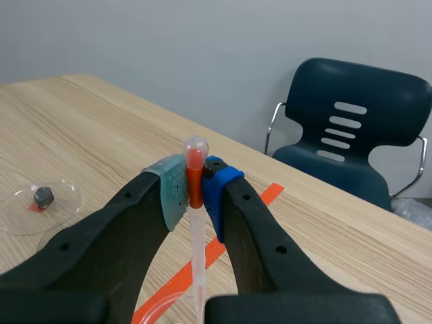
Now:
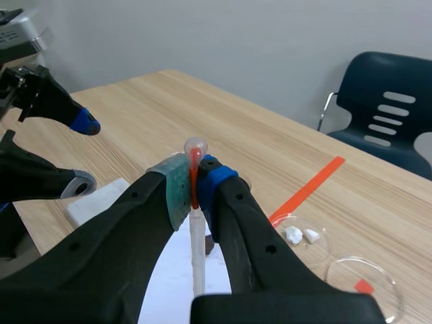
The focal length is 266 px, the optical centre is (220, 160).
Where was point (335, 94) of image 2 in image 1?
[283, 104]
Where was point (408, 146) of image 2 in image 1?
[362, 161]
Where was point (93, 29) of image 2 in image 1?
out of view
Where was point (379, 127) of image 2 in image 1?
[332, 141]
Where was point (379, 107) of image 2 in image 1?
[331, 119]
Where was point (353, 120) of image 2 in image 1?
[304, 133]
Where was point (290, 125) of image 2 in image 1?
[217, 140]
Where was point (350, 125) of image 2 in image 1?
[302, 138]
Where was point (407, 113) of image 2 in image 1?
[359, 125]
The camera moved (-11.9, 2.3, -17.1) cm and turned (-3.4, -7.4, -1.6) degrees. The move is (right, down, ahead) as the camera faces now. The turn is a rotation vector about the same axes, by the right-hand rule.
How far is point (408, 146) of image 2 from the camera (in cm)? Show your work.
In image 1: (362, 161)
Lens distortion: small
Corrected for the turn = (362, 161) rotated by (3.4, 7.4, 1.6) degrees = (410, 149)
Parallax in y = 149 − 146 = 3 px, too small to triangulate
Depth by eye ≈ 107.1 cm
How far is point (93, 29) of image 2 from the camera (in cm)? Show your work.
In image 1: out of view, so can't triangulate
Depth by eye ≈ 108.8 cm
